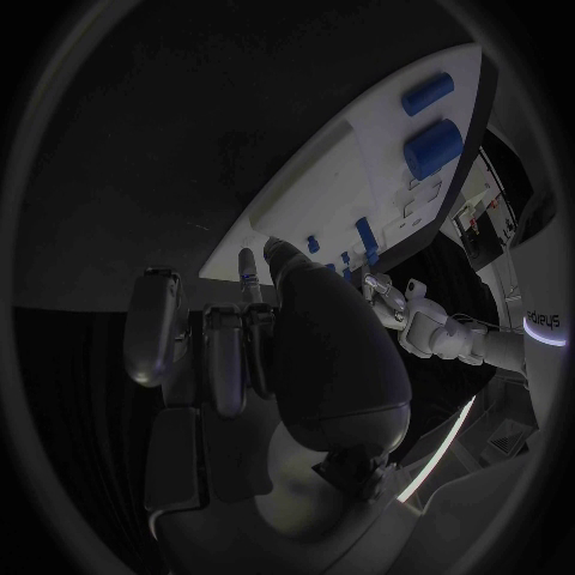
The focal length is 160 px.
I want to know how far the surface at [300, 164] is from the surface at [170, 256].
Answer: 16.3 centimetres
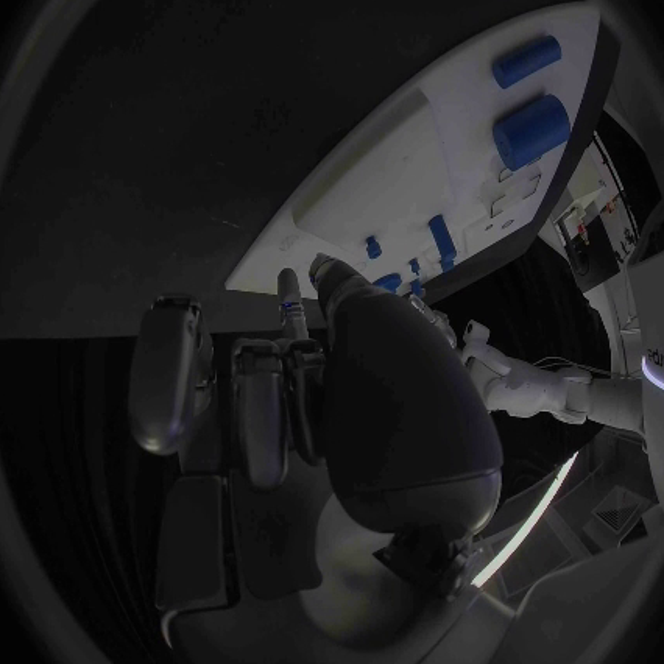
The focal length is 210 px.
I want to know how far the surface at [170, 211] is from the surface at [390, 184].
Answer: 15.6 centimetres
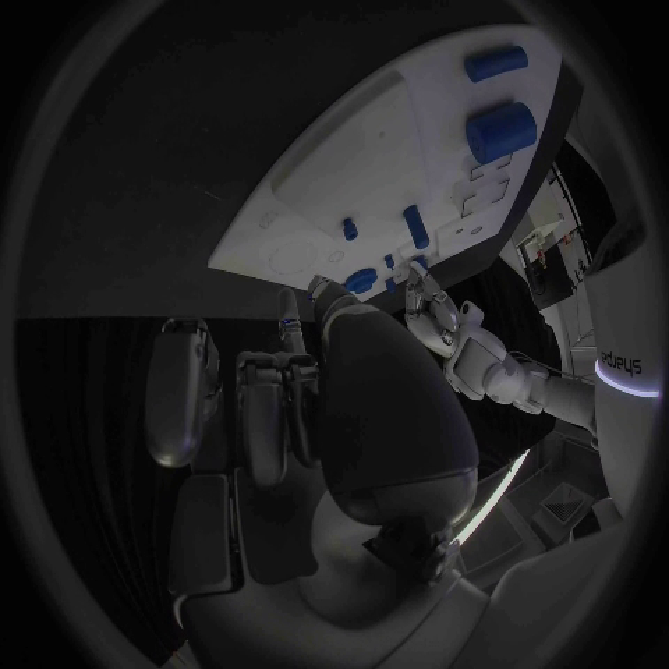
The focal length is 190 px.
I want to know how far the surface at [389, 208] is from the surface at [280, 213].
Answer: 10.7 centimetres
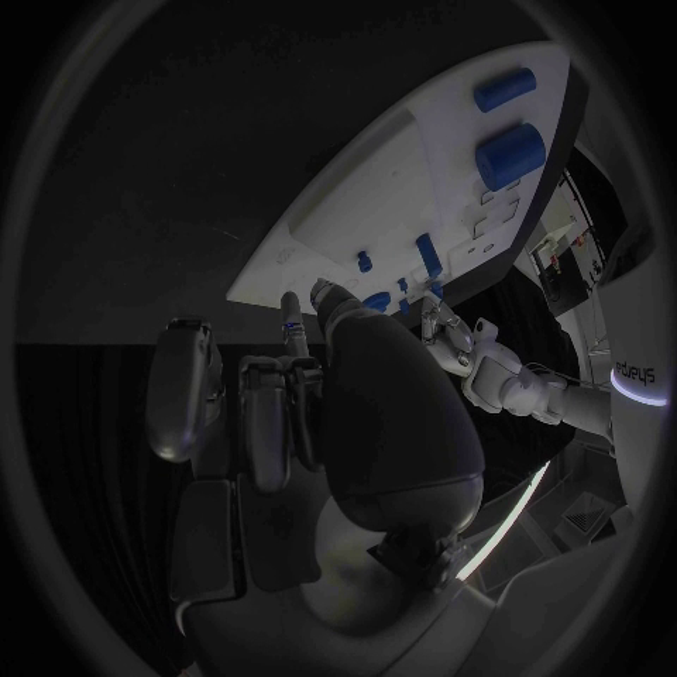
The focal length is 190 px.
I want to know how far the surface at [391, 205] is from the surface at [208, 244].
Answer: 15.5 centimetres
